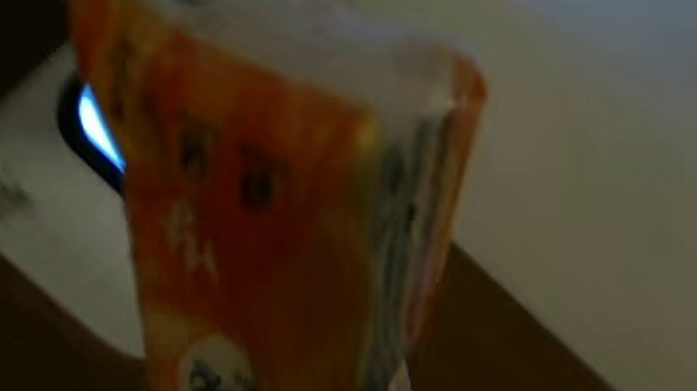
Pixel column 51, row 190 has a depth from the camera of 17.4 cm.
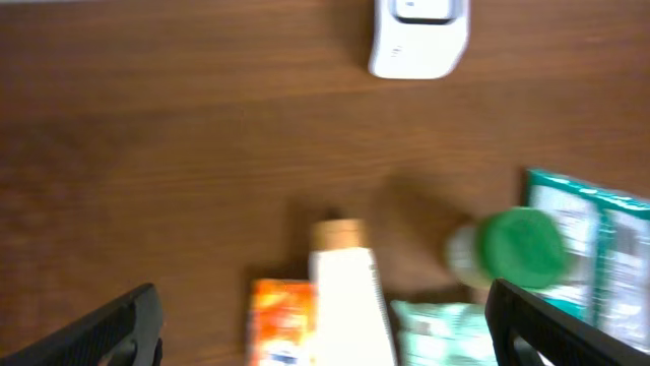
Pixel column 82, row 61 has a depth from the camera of 36.0 cm.
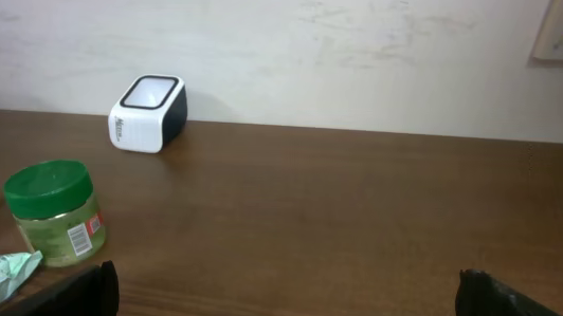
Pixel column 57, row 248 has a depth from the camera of 30.8 cm.
